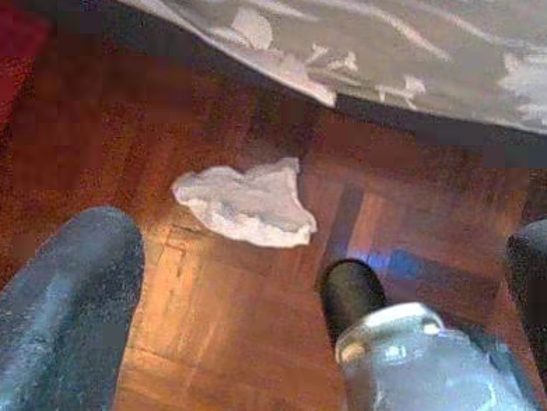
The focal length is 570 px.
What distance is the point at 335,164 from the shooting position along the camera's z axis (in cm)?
66.3

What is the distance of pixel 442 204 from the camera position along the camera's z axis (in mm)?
655

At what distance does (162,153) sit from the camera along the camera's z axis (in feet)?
2.229

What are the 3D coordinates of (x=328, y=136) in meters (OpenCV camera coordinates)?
(0.064, -0.081, 0.664)

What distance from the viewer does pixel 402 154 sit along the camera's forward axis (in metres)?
0.660

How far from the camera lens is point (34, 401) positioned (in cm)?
5.9

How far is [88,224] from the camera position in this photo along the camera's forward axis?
0.090 m

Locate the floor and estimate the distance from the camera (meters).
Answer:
(196, 408), 0.672 meters

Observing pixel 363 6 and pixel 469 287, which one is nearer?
pixel 363 6

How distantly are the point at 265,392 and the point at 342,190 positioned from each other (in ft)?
0.830

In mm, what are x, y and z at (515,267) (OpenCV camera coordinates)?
(43, 11, 100)

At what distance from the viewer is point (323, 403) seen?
65.9cm

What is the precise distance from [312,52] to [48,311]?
36.5 centimetres

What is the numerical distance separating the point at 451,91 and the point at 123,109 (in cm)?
42.5

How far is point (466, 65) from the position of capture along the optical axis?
351mm

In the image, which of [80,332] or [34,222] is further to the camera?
[34,222]

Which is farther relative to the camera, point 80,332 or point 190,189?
point 190,189

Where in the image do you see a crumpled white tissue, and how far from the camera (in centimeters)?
[248, 202], 65.4 centimeters

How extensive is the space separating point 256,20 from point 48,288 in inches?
13.99
